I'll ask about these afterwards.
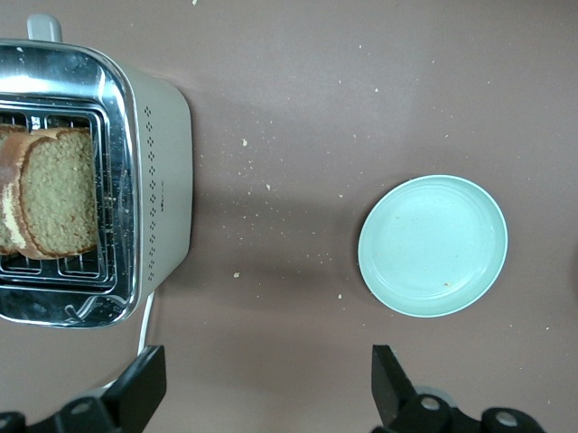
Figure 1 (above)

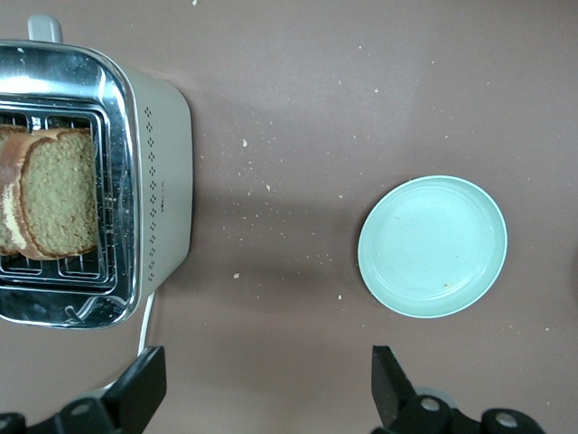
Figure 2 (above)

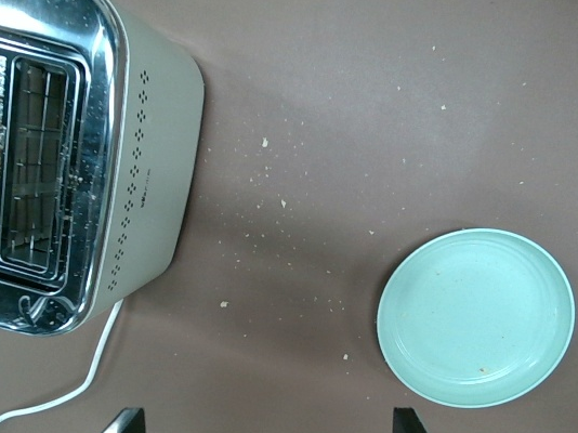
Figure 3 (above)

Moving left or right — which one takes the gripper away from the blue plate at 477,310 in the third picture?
left
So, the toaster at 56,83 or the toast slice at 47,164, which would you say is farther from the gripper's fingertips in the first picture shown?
the toaster
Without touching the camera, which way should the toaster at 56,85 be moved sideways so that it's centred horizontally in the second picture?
right
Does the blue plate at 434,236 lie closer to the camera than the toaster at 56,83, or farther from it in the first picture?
farther
